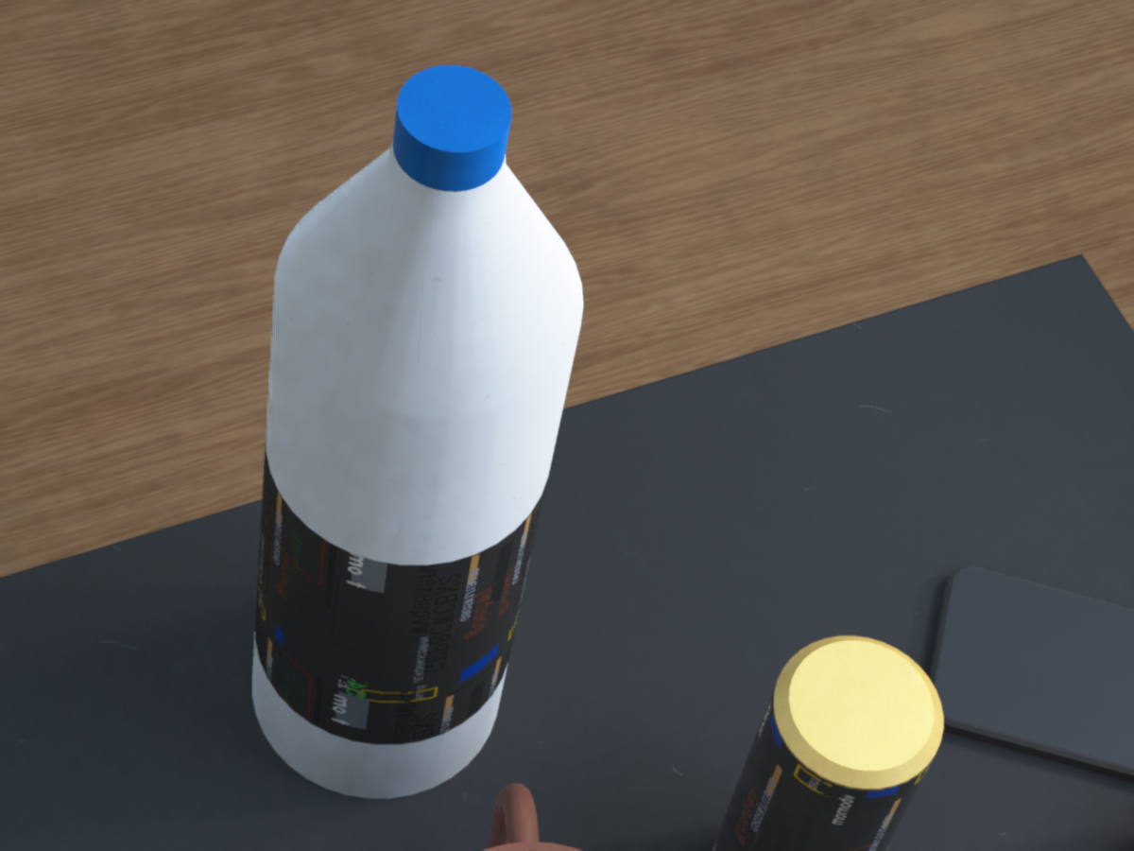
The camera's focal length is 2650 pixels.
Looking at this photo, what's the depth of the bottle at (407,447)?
74.2cm
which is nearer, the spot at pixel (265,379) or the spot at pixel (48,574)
The spot at pixel (48,574)
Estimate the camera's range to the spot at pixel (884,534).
100.9cm
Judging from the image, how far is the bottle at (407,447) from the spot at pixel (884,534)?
31.6cm
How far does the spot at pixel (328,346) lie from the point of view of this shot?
72.9cm
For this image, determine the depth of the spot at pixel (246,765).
92.1cm
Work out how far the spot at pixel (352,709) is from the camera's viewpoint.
86.9cm
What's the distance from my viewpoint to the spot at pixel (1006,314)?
107.7cm
